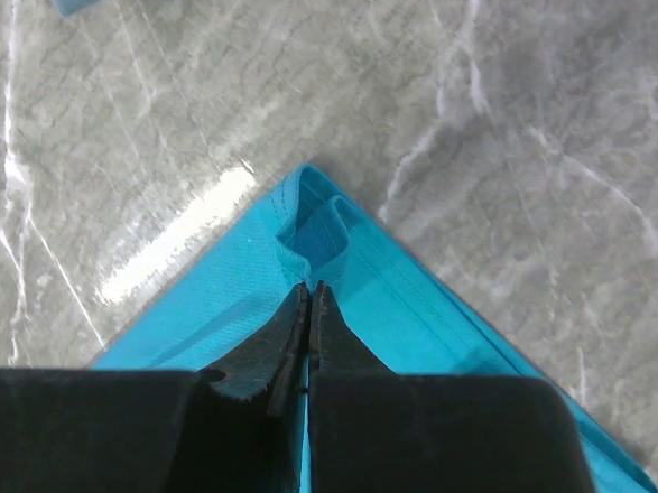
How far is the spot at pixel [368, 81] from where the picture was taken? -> 7.4 inches
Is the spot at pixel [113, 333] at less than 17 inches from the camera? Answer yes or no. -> yes
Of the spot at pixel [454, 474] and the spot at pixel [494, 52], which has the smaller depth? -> the spot at pixel [454, 474]
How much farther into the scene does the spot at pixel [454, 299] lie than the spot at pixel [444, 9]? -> 1.2 inches
